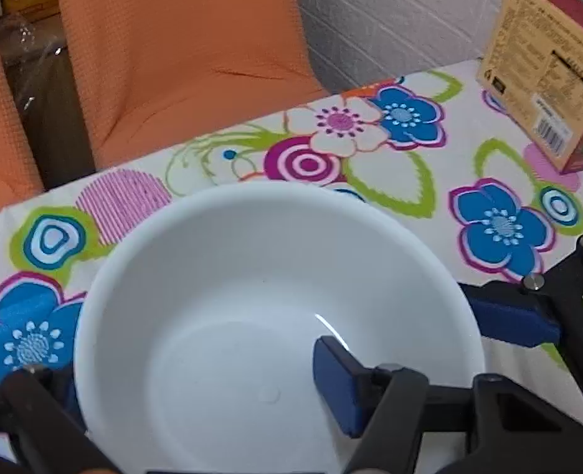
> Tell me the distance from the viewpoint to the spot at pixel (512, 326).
The distance from the camera to the spot at pixel (512, 326) is 0.132 m.
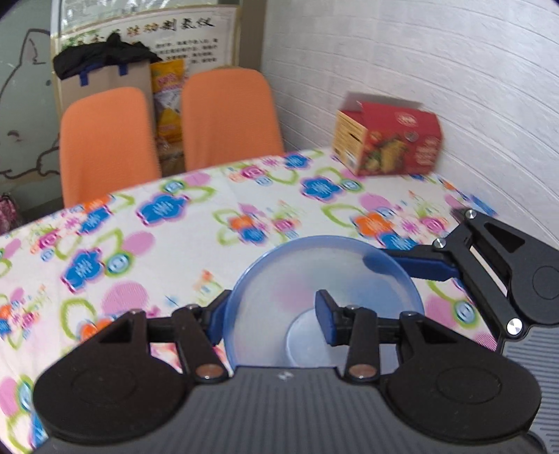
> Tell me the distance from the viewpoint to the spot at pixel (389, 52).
The distance from the camera to the spot at pixel (389, 52) is 0.563 m.
